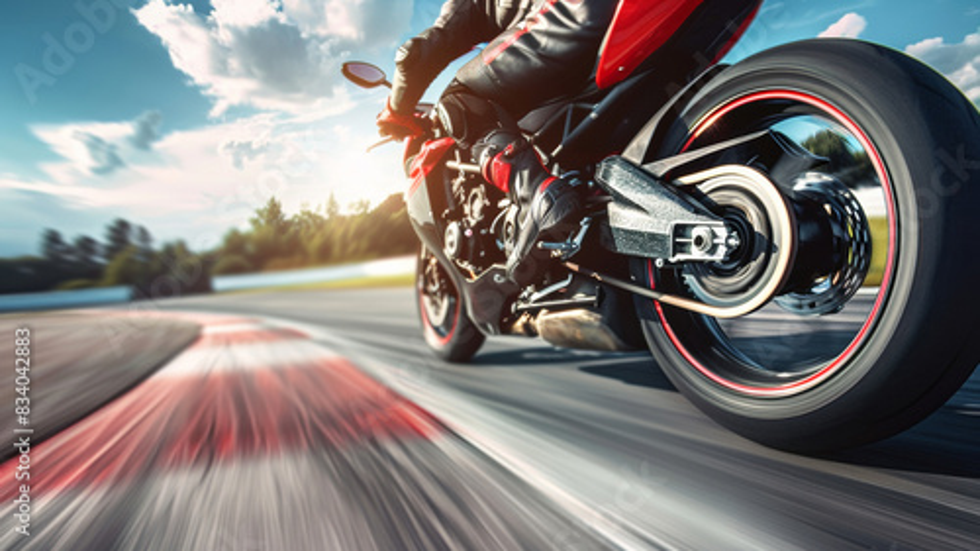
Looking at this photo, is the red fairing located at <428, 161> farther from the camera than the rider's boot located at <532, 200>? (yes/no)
yes
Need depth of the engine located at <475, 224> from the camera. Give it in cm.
189.8 centimetres from the camera.
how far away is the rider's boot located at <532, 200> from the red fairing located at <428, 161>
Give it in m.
Roughly 0.594 metres.
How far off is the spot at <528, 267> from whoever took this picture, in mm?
The spot at <528, 267> sits about 1623 millimetres away.
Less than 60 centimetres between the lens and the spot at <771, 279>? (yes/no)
no
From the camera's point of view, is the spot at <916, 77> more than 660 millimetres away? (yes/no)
yes
